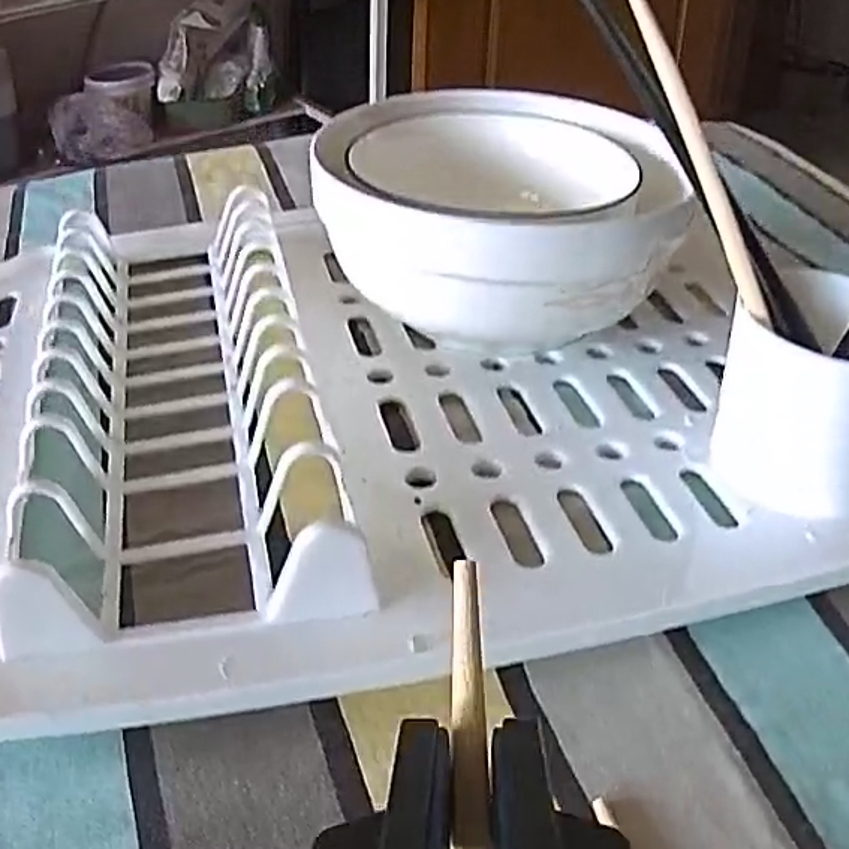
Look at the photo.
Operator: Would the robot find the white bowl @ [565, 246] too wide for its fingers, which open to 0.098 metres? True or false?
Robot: true
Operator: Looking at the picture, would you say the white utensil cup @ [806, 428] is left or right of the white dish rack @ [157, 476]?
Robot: right
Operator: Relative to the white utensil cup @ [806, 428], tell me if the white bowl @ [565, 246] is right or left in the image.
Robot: left
